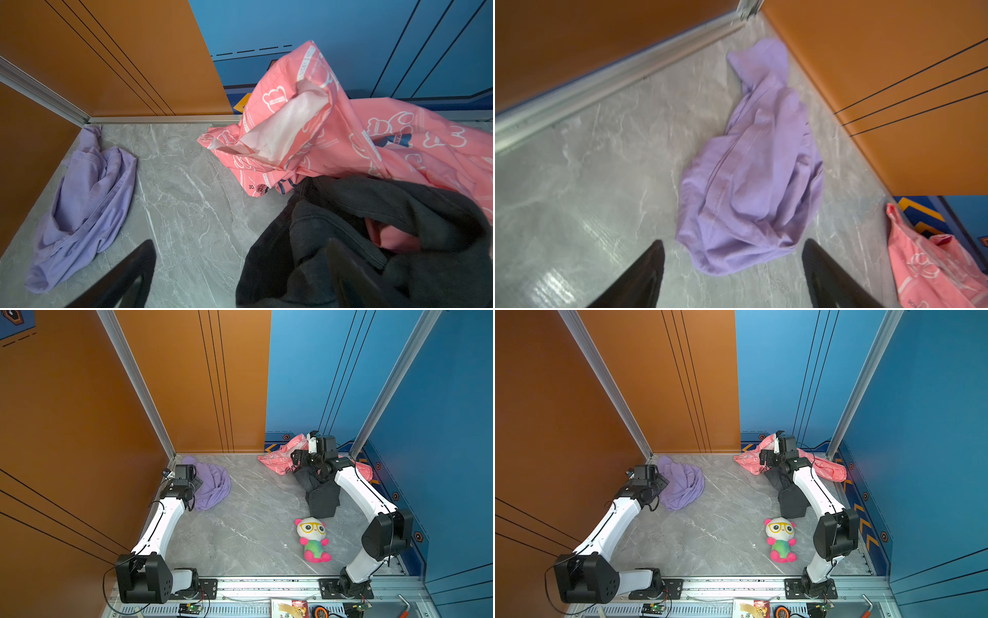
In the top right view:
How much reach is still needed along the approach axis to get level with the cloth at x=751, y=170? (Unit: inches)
6.0 inches
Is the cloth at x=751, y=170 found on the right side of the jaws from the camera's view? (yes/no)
yes
